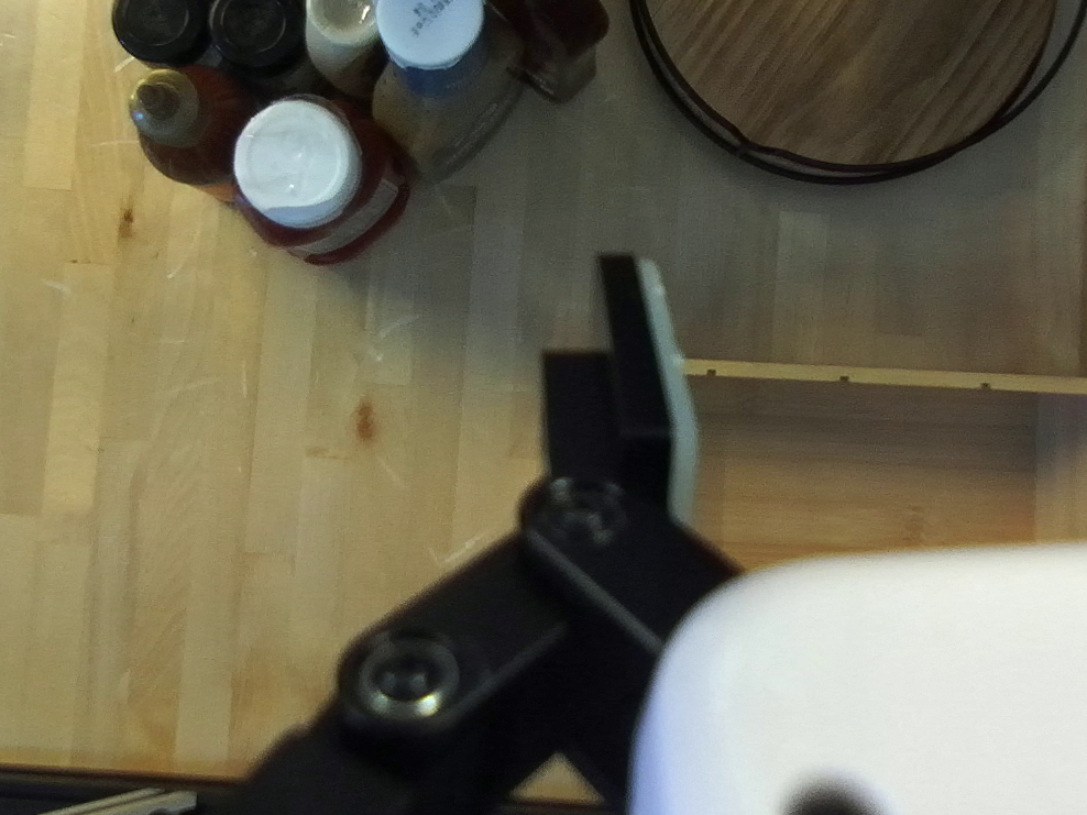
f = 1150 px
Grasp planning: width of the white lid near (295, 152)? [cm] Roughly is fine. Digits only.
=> 6
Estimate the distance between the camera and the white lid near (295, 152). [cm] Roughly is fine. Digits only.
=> 49
